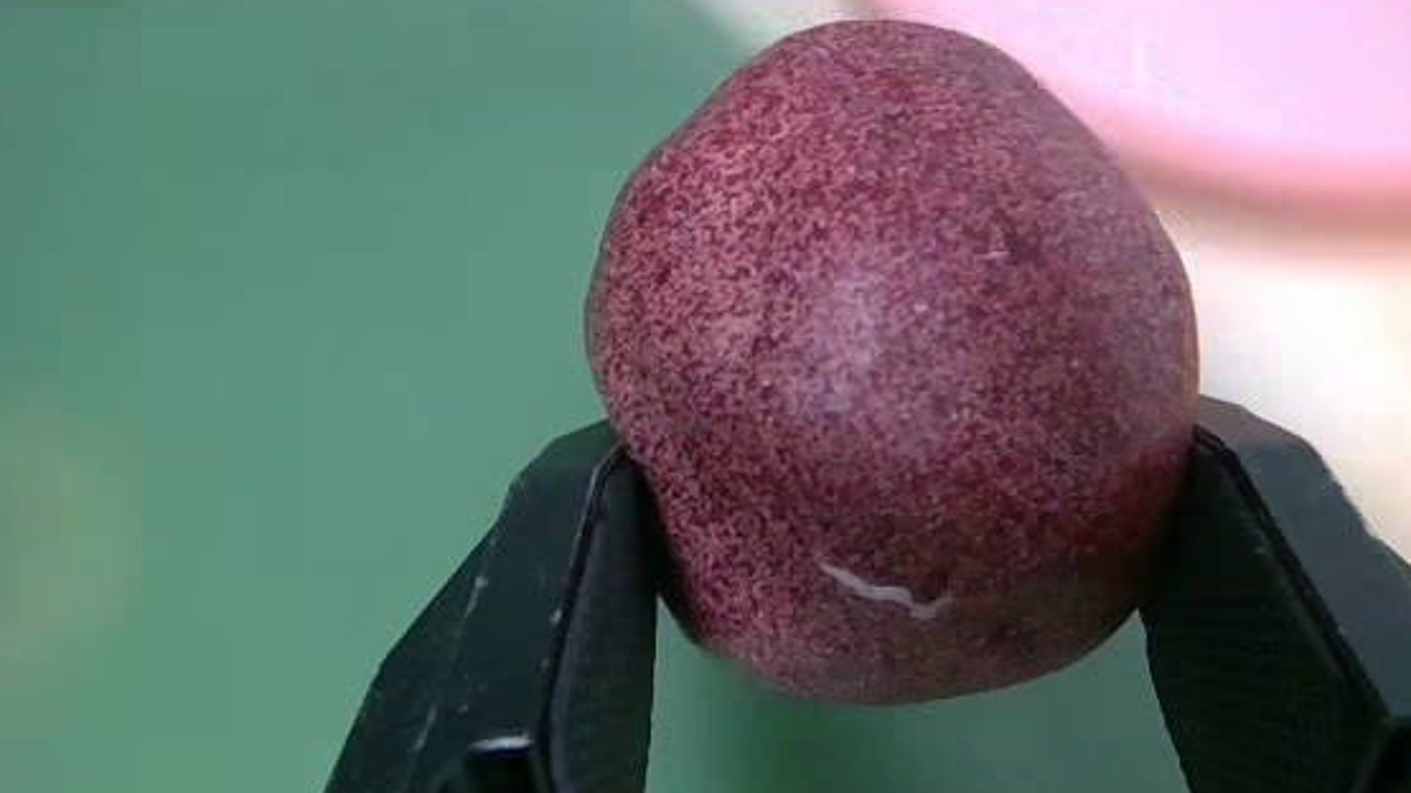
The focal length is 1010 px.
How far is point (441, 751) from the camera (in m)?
0.06
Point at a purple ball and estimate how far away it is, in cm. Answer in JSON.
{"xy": [891, 308], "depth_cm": 7.1}
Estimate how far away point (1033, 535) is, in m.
0.07
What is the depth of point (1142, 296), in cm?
7.6
